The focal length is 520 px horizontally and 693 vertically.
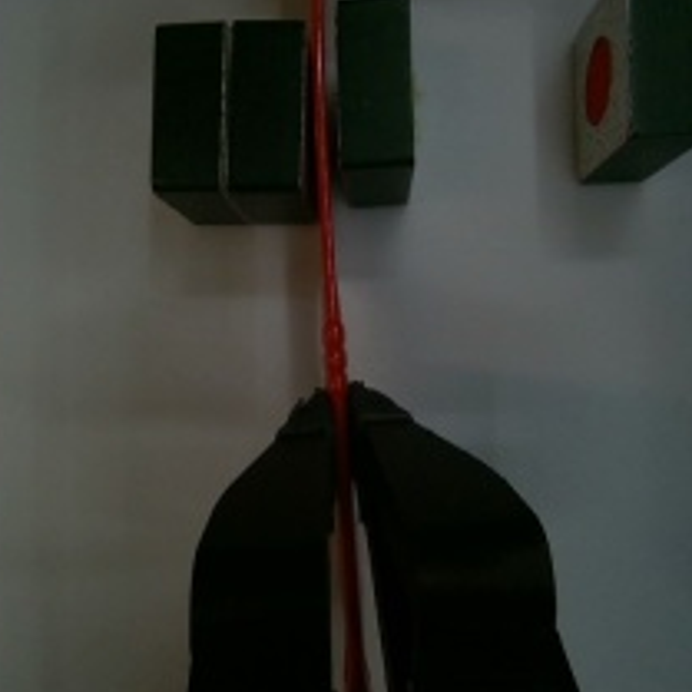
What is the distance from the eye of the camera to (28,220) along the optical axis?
14.6cm

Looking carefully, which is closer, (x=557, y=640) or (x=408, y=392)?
(x=557, y=640)

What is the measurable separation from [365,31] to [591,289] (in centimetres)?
7.7

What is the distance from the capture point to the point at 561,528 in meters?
0.140

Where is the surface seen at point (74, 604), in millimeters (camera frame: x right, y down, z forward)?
(-78, 56, 145)

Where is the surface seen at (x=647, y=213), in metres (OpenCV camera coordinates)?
(0.079, -0.026, 0.138)

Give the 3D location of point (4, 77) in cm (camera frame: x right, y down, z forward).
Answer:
(-10.0, -5.9, 14.6)

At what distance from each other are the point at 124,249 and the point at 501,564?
0.391 feet

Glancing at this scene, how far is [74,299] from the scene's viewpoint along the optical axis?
0.145 m

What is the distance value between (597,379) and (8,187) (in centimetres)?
17.1

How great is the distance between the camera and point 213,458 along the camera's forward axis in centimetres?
14.3

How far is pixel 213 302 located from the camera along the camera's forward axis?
0.470 ft

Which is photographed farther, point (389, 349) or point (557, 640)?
point (389, 349)

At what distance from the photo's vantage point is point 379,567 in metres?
0.113

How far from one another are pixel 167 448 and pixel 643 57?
13.6cm

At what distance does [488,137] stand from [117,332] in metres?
0.111

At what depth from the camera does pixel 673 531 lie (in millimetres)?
138

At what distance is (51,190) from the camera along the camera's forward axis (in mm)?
145

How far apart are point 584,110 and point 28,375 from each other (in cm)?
16.2

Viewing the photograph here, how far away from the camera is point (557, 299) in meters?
0.139
